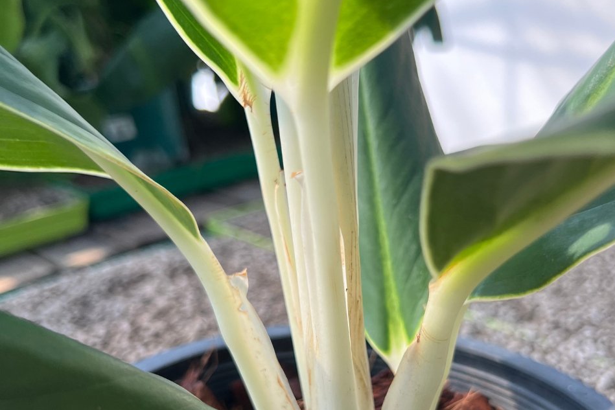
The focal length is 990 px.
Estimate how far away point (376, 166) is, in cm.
23.0
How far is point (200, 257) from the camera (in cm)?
18.9
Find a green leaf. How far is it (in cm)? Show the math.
Position in the image: (391, 195)
Opposite edges: (391, 361), (402, 36)
Span in pixels = sqrt((402 - 391)^2 + (361 - 36)^2) = 325 px
True span: about 7.5 cm
Distance = focal length * true span / span in pixels = 990 * 7.5 / 325 = 22.8 cm
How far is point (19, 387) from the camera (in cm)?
15.7
